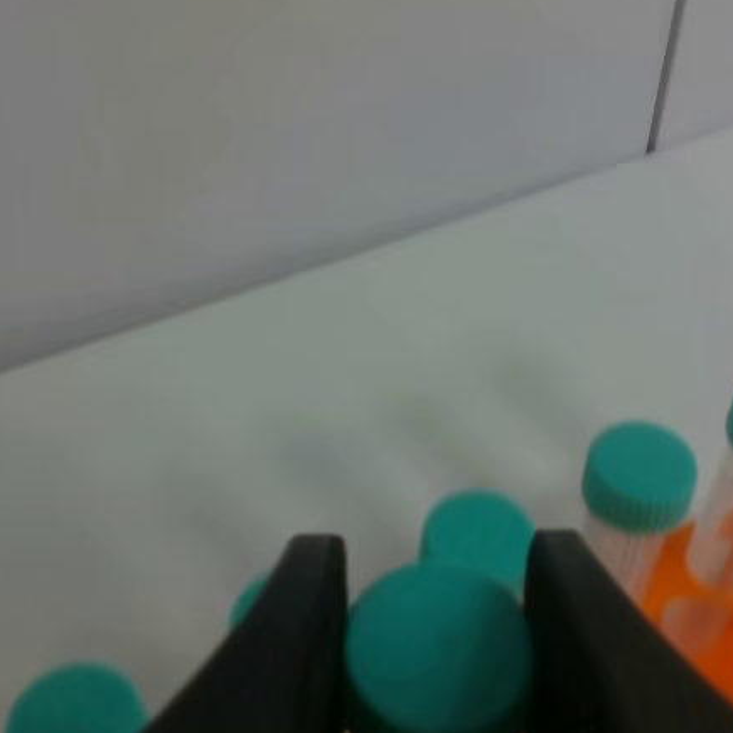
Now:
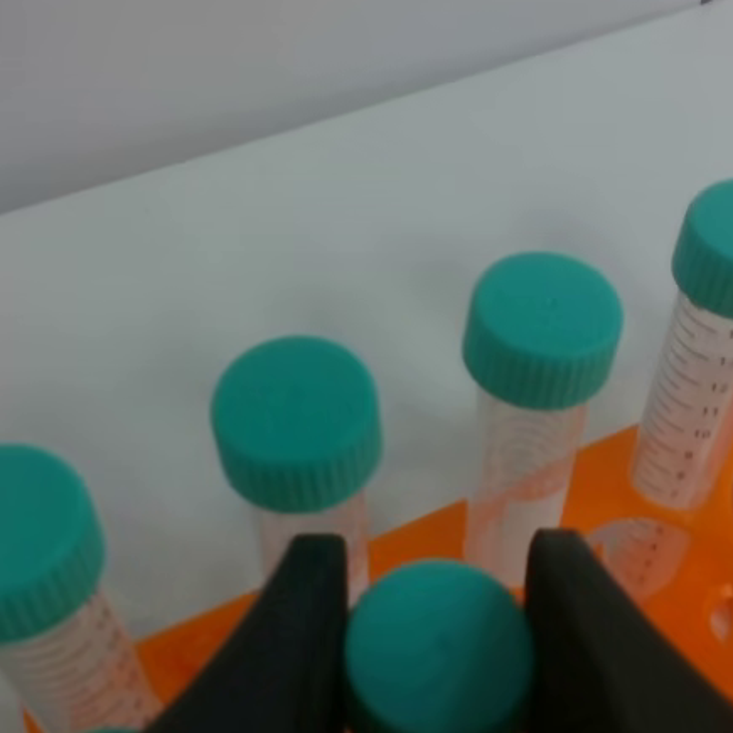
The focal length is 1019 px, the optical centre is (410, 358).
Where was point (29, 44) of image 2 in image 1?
[62, 227]
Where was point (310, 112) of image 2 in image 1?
[303, 260]
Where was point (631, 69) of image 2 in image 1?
[584, 216]
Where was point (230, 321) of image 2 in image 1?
[235, 461]
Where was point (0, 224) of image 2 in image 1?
[34, 374]
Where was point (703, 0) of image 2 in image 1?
[647, 150]
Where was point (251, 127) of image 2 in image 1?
[252, 276]
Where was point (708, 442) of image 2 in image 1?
hidden
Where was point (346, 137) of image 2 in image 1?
[334, 284]
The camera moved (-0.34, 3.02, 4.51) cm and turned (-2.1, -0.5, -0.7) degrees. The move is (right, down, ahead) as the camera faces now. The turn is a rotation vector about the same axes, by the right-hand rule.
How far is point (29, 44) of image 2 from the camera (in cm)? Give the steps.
Same point in image 1: (62, 227)
Lens distortion: small
Corrected for the turn = (62, 227) rotated by (2.1, 0.5, 0.7) degrees = (72, 185)
Disparity in y = 185 - 44 = 141 px
Pixels from centre = 185 - 358 = -173 px
Depth = (focal length * move down - pixels from centre * move ahead) / disparity = (1019 * 3.02 - (-173) * 4.51) / 141 = (3077.38 - (-780.23)) / 141 = 3857.61 / 141 = 27.4 cm
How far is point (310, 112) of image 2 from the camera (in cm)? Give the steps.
Same point in image 1: (303, 260)
Lens distortion: small
Corrected for the turn = (303, 260) rotated by (2.1, 0.5, 0.7) degrees = (313, 221)
Disparity in y = 221 - 112 = 109 px
Pixels from centre = 221 - 358 = -137 px
Depth = (focal length * move down - pixels from centre * move ahead) / disparity = (1019 * 3.02 - (-137) * 4.51) / 109 = (3077.38 - (-617.87)) / 109 = 3695.25 / 109 = 33.9 cm
